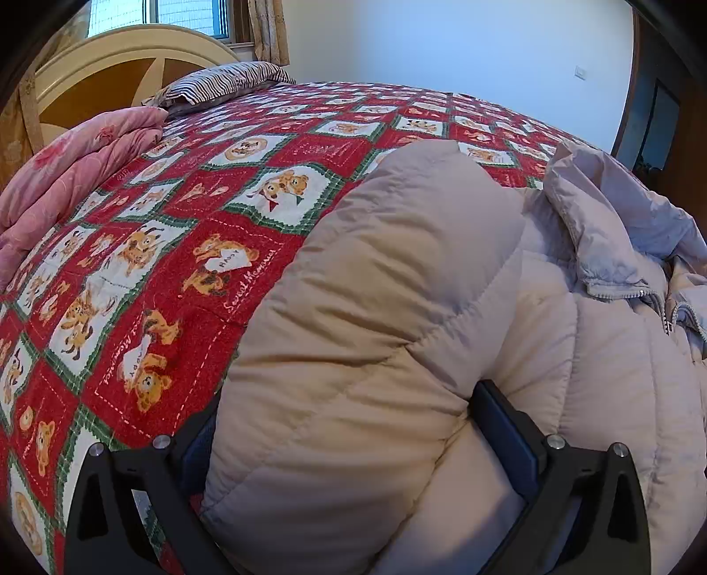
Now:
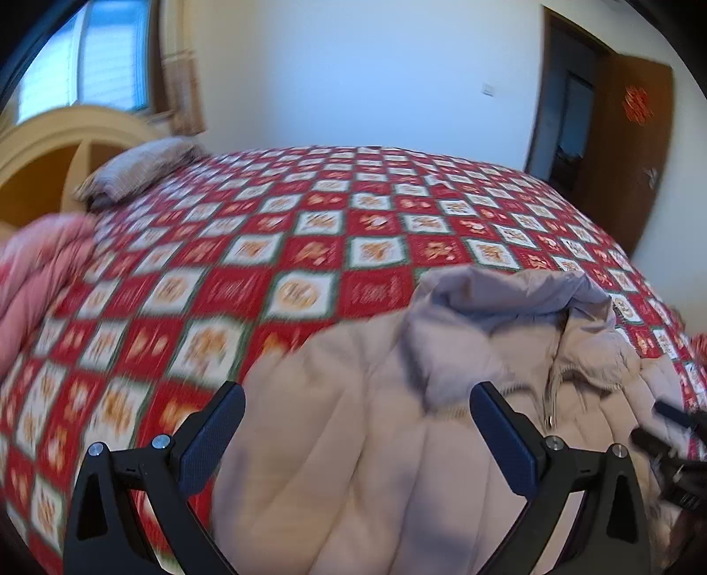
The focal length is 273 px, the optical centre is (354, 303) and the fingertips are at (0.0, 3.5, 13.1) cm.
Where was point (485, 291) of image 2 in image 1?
[615, 188]
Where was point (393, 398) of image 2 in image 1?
[537, 263]
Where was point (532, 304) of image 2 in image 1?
[649, 232]
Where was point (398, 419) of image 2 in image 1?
[545, 288]
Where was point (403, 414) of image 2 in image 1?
[550, 282]
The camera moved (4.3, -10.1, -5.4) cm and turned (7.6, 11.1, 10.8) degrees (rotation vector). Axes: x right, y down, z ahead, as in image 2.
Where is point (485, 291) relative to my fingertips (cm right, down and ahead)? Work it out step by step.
Match in image 1: (615, 188)
Lens distortion: too large to triangulate
Depth ≈ 24.3 cm
Right of the camera ≈ 12.7 cm
Down from the camera ≈ -1.1 cm
From the fingertips = (right, down, depth) - fingertips = (12.7, -1.1, 24.3) - (0.0, 3.5, 13.1) = (12.7, -4.6, 11.2) cm
Between the fingers? no
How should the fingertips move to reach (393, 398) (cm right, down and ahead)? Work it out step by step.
Match in image 1: (537, 263)
Lens distortion: too large to triangulate
Depth ≈ 20.7 cm
Right of the camera ≈ 3.0 cm
Down from the camera ≈ 7.6 cm
From the fingertips = (right, down, depth) - fingertips = (3.0, 7.6, 20.7) - (0.0, 3.5, 13.1) = (3.0, 4.1, 7.6) cm
Between the fingers? no
